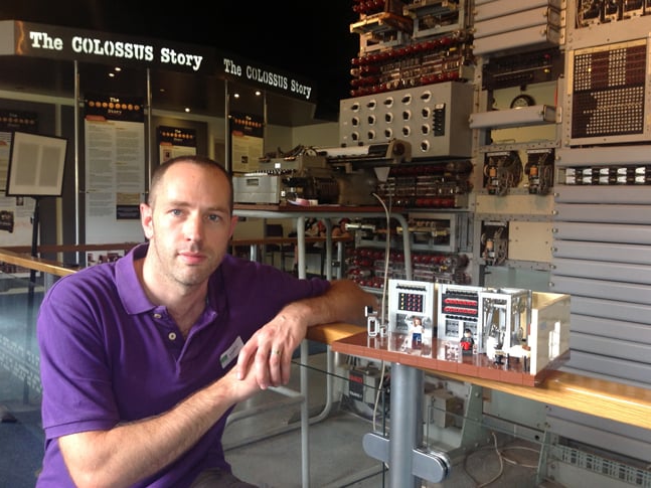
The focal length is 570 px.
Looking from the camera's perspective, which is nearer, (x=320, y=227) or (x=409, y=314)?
(x=409, y=314)

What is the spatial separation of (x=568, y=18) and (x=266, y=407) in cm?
281

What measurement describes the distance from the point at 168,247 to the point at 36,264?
1584 mm

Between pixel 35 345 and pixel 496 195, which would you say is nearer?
pixel 35 345

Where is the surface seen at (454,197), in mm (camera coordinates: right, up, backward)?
(876, 315, -3884)

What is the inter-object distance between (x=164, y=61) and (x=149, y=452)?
18.3 feet

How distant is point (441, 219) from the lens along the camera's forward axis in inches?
159

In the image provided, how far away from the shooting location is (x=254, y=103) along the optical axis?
8.00 meters

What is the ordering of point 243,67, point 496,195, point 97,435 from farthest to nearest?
point 243,67 > point 496,195 > point 97,435

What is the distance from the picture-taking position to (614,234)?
10.4ft

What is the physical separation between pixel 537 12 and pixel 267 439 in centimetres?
284

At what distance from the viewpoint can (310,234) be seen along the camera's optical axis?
24.6ft

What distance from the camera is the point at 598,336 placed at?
3229 mm

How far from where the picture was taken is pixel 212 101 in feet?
25.9

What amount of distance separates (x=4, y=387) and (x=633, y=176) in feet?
11.8

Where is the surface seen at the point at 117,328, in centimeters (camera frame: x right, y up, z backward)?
(-49, -20, -135)

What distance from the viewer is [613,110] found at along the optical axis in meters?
3.22

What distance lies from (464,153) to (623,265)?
4.09 ft

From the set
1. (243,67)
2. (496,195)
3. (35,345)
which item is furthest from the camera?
(243,67)

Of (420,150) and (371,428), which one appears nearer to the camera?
(371,428)

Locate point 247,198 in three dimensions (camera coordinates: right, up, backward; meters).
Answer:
(-0.46, 0.27, -3.35)

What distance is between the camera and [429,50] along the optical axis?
412 cm

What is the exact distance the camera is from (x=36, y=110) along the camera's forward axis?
300 inches
